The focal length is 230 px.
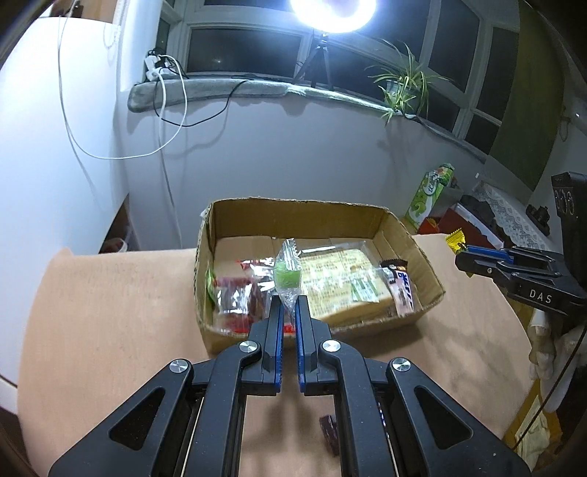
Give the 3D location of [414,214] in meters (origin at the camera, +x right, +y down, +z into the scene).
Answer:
(0.563, -0.128, 0.899)

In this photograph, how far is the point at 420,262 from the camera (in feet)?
0.835

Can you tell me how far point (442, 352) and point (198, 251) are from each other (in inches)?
12.31

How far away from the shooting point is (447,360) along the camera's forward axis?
20.7cm

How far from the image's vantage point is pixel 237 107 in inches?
19.78

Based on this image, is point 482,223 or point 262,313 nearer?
point 262,313

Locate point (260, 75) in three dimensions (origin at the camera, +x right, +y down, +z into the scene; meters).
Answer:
(-0.165, -0.976, 1.039)

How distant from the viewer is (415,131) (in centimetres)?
65.4

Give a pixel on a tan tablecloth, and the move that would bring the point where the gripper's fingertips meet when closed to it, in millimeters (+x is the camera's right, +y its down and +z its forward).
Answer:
(110,312), offset (-199, 43, 54)

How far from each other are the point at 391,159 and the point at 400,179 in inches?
4.56

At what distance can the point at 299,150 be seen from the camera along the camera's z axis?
63.1cm

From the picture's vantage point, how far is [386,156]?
27.83 inches

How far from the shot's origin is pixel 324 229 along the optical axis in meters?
0.320

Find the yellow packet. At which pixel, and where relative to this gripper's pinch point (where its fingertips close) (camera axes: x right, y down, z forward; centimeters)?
(454,243), offset (16.0, -3.5, 4.5)

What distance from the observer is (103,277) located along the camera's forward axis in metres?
0.212

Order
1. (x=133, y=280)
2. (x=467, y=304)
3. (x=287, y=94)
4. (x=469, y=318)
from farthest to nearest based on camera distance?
(x=287, y=94) > (x=467, y=304) > (x=469, y=318) > (x=133, y=280)

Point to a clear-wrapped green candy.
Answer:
(286, 276)

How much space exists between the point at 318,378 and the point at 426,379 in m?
0.038

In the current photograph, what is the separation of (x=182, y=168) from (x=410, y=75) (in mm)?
789

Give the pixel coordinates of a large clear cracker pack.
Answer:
(338, 279)

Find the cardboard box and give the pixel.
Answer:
(294,217)

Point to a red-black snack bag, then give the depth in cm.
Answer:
[235, 299], 19.1 cm

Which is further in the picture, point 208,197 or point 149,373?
point 208,197
